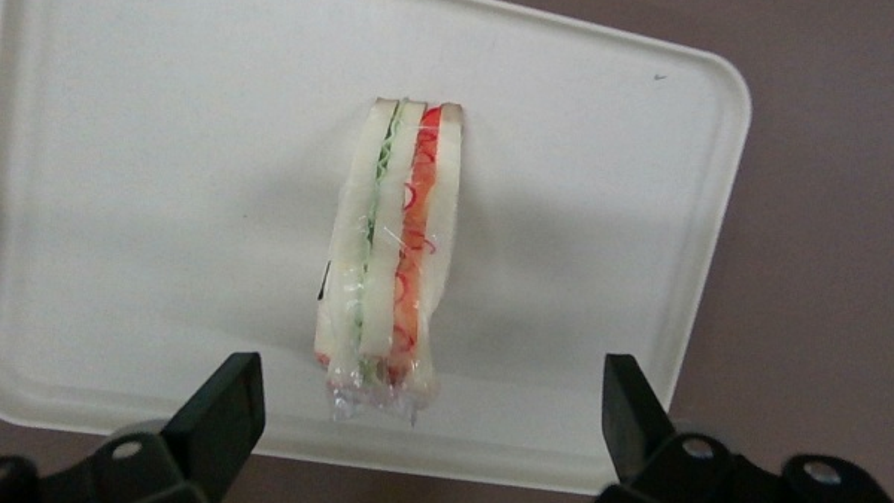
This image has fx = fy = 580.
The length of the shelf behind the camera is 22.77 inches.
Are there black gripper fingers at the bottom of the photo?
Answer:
Yes, there are two.
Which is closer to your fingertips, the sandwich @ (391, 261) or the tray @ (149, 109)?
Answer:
The sandwich
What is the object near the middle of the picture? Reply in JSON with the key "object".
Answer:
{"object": "wrapped sandwich"}
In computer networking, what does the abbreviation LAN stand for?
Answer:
Local area network
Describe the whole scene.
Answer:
A sandwich in clear plastic wrap lies on a white tray with rounded corners, with green and red layers showing between its slices of bread. The tray rests on a plain brownish surface. Two black gripper fingers reach in from the bottom left and bottom right.
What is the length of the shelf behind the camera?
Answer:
22.77 inches
